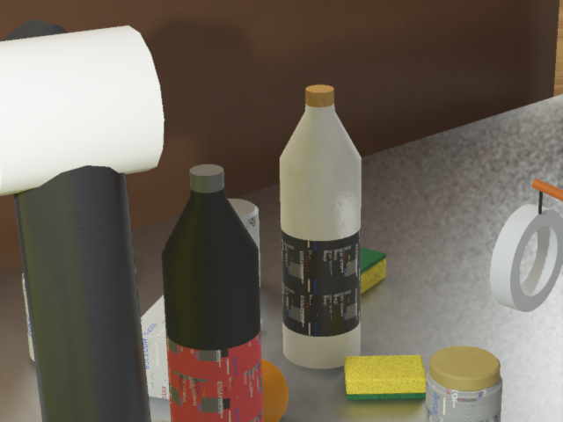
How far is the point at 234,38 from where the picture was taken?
6.386 ft

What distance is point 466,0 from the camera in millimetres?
2258

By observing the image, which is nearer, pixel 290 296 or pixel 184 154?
pixel 290 296

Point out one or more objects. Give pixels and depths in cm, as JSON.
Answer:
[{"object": "bottle", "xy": [212, 309], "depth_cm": 115.3}, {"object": "jar", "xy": [464, 386], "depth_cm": 123.7}]

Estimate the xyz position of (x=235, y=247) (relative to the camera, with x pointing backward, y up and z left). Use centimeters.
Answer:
(-115.0, -3.2, 4.1)

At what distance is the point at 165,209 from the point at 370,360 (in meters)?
0.62

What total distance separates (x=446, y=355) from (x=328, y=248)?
0.636 ft

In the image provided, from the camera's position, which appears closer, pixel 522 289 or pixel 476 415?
pixel 476 415

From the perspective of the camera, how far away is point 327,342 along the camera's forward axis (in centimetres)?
144.0

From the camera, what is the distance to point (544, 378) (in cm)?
142.3

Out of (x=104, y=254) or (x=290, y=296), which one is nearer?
(x=104, y=254)

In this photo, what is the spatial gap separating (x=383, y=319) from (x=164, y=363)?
30.8cm

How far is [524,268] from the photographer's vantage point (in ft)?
5.55

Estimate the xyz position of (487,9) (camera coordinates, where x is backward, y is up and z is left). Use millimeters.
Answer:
(-2301, 356, -364)

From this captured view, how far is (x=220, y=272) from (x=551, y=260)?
425 mm

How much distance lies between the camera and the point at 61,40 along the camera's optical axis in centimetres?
87.3

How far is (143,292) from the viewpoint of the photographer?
5.398 feet

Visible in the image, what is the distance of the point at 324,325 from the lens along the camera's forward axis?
4.698 ft
